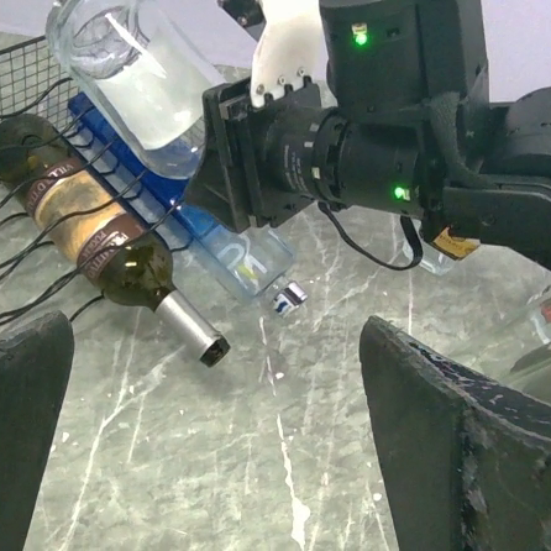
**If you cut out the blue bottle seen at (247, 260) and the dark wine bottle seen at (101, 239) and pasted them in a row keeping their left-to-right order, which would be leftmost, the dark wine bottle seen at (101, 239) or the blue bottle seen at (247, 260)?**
the dark wine bottle

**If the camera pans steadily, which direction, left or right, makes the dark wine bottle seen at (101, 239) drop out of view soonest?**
right

